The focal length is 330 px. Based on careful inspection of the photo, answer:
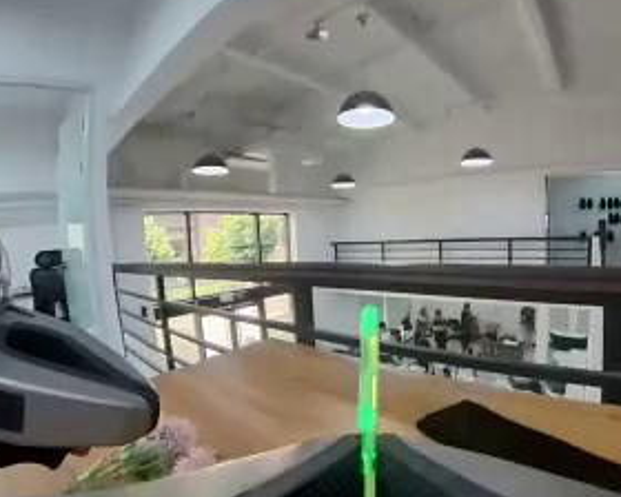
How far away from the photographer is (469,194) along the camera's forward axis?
19.056 feet

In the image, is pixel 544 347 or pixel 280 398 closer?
pixel 280 398

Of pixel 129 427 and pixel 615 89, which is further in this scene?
pixel 615 89

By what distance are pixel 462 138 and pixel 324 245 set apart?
369.5 cm

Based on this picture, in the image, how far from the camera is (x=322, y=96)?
532.0 centimetres

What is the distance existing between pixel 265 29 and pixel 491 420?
429.4 cm

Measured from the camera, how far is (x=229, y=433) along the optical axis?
0.513m

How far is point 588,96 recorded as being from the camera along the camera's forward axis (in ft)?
14.118

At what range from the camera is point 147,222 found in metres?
6.168

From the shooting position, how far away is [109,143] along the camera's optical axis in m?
3.005

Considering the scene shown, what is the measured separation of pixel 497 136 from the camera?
5337 millimetres

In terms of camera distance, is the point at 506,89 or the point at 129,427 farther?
the point at 506,89

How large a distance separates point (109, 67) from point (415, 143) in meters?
5.339

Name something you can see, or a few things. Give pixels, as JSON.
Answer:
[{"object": "thin green star stick", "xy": [367, 451]}]

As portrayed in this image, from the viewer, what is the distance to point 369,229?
7119 mm

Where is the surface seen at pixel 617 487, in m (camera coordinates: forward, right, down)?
(0.226, 0.341, 0.272)

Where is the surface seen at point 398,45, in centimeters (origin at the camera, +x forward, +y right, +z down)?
(383.7, 101.3, -258.6)

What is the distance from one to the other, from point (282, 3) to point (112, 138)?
2.268 meters
